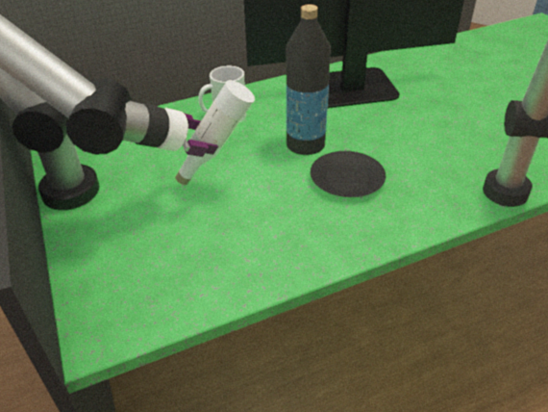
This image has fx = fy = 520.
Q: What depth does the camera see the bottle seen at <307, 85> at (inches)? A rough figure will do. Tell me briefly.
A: Estimated at 40 inches.
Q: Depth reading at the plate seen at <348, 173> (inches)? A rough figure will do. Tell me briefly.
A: I'd say 43 inches.
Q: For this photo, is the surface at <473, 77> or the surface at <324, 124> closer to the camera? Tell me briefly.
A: Going with the surface at <324, 124>.
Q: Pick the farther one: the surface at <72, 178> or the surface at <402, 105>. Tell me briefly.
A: The surface at <402, 105> is the farther one.
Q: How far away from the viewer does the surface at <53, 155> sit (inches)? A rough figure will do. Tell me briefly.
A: Estimated at 38 inches.
